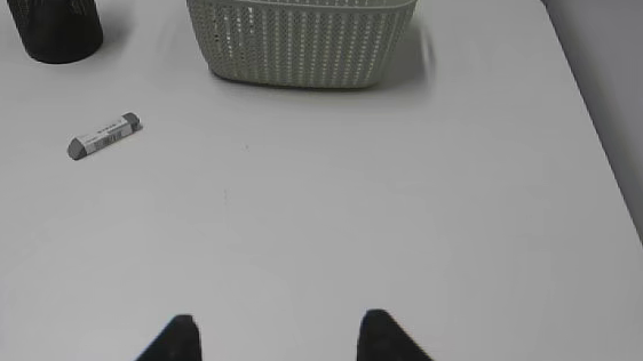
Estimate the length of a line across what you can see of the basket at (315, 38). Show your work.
Real size: about 18.0 cm
Edge pixels: (197, 37), (397, 37)
Size in pixels = 397 - 197 = 200 px
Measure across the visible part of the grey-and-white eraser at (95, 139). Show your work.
Real size: about 6.5 cm
Edge pixels: (69, 152), (138, 119)
Size in pixels = sqrt((138 - 69)^2 + (152 - 119)^2) = 76 px
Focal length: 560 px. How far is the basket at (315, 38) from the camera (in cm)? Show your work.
Distance = focal length * real size / size in pixels = 560 * 18.0 / 200 = 50.4 cm
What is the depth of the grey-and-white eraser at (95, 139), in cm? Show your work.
Distance = focal length * real size / size in pixels = 560 * 6.5 / 76 = 47.9 cm
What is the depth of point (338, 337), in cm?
37.2
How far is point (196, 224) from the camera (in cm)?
42.9
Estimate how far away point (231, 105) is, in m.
0.52
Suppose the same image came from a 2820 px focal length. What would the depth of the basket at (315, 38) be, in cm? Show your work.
Distance = focal length * real size / size in pixels = 2820 * 18.0 / 200 = 253.8 cm
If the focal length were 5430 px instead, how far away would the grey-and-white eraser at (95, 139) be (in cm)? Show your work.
Distance = focal length * real size / size in pixels = 5430 * 6.5 / 76 = 464.4 cm
